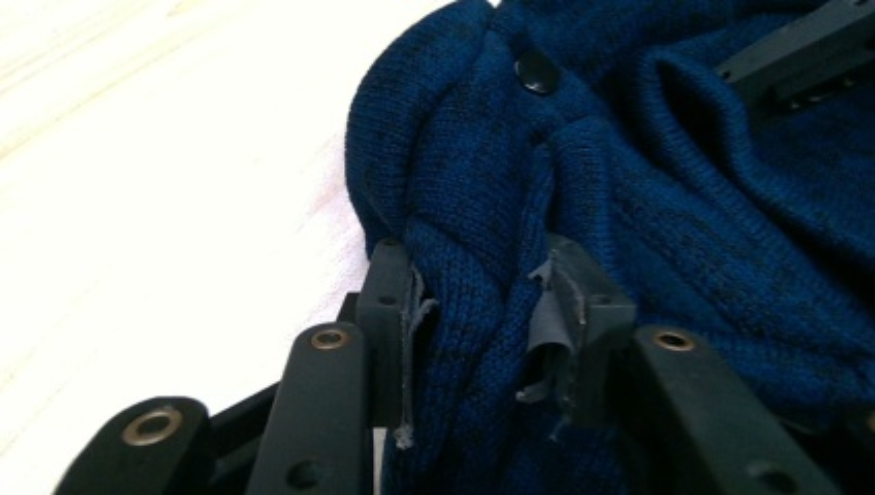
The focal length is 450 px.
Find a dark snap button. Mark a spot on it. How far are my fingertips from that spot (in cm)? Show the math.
Where the fingertips would meet: pixel (475, 277), depth ≈ 11.4 cm
Dark snap button: pixel (537, 71), depth ≈ 9.5 cm
Forward = object depth − fingertip depth = 9.5 − 11.4 = -1.9 cm
Right of the fingertips ≈ 1.2 cm
Down from the fingertips ≈ -4.5 cm
Straight-line distance = √(forward² + right² + down²) = √((-1.9)² + 1.2² + (-4.5)²) = 5.0 cm
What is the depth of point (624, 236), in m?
0.09
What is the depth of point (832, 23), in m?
0.09
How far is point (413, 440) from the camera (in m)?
0.08
